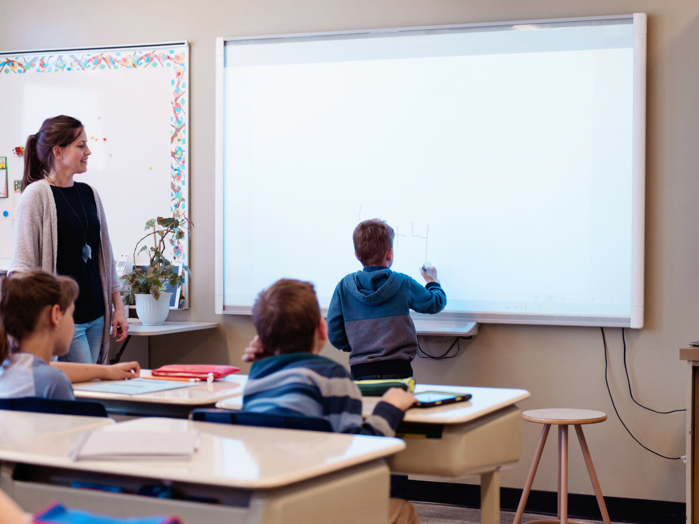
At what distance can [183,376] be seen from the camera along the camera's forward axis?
8.41ft

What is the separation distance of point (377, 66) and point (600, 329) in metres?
1.54

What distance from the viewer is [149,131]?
13.4ft

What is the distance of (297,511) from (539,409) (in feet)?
6.97

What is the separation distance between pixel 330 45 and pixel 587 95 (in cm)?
119

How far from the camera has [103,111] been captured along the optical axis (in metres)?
4.17

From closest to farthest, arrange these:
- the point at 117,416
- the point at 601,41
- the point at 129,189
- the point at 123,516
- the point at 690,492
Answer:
1. the point at 123,516
2. the point at 117,416
3. the point at 690,492
4. the point at 601,41
5. the point at 129,189

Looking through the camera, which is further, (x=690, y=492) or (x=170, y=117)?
(x=170, y=117)

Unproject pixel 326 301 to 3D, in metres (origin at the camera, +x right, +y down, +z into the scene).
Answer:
(-0.11, 0.18, 3.83)

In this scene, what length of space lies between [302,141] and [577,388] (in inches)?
66.4

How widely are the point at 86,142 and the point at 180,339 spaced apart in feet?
4.28

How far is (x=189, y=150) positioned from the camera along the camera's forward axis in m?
4.04

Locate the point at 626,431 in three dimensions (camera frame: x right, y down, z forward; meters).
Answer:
(1.17, 0.72, 3.50)

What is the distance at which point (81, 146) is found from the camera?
2.99 meters

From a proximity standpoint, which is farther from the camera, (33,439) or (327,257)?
(327,257)

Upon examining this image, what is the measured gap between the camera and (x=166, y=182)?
4.07 metres

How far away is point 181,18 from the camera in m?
4.07

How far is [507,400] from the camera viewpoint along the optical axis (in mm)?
2169

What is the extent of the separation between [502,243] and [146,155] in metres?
1.81

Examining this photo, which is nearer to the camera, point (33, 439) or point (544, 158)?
point (33, 439)

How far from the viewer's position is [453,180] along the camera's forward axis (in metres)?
3.69

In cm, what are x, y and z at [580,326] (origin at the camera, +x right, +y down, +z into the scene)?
(99, 28, 353)

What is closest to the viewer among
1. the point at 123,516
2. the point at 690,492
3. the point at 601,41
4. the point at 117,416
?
the point at 123,516
